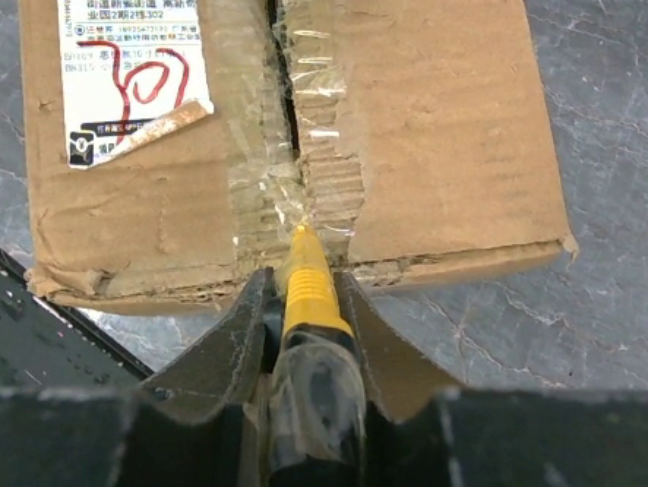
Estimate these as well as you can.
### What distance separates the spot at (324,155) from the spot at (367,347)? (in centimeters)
11.3 cm

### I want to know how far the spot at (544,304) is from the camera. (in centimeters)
39.0 cm

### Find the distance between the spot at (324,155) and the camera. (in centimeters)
19.8 cm

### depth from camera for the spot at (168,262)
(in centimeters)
18.9 cm

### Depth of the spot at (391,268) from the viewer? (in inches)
7.7 in

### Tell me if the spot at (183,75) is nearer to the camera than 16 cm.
No

